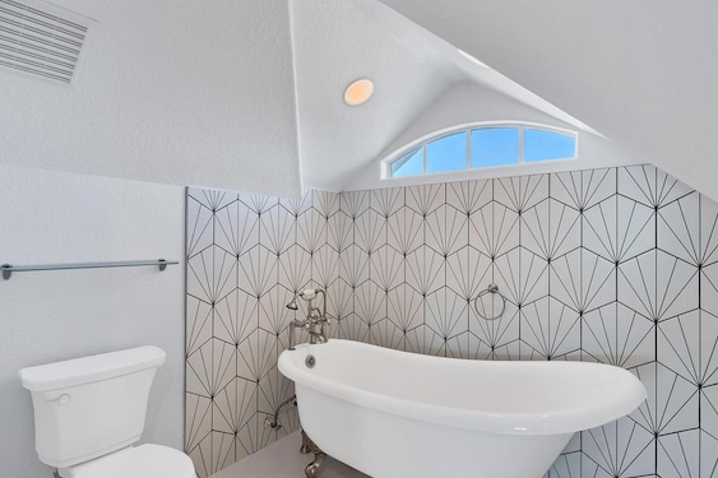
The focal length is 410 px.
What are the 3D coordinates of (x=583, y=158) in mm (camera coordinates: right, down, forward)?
(1217, -436, 2171)

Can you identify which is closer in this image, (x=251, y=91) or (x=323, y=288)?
(x=251, y=91)

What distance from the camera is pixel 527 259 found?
2.37 m

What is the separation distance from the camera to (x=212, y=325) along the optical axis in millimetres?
2404

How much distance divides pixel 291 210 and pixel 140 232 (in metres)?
1.01

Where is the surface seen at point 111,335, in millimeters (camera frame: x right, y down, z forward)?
(-1177, 460, 1979)

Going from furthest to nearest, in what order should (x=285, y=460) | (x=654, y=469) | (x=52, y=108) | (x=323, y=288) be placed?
(x=323, y=288), (x=285, y=460), (x=654, y=469), (x=52, y=108)

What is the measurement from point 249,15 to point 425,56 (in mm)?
1001

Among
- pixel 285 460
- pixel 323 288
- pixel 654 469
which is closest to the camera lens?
pixel 654 469

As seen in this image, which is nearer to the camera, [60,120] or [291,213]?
[60,120]

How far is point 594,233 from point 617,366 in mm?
684

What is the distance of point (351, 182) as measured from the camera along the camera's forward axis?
10.4ft

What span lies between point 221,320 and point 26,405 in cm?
93

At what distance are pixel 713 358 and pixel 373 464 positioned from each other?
1.65 meters

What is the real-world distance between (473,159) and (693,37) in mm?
1740

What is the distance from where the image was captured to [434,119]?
2.73 metres

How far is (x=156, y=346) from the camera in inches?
84.8

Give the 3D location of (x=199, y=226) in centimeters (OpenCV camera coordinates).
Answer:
(-90, -7, 233)

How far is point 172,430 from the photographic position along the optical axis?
7.35ft

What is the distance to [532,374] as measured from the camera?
2.11 metres

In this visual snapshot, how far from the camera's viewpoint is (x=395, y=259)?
2912 millimetres

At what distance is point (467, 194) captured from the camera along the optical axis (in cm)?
258

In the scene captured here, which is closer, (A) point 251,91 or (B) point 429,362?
(A) point 251,91
